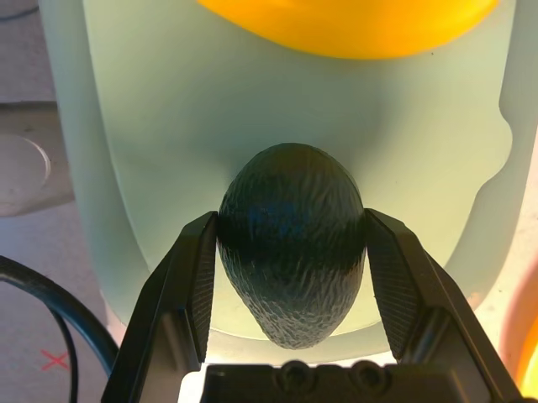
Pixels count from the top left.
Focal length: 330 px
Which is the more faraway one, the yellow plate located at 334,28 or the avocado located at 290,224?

The yellow plate sits farther back.

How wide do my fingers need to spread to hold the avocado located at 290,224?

Maybe 2.1 inches.

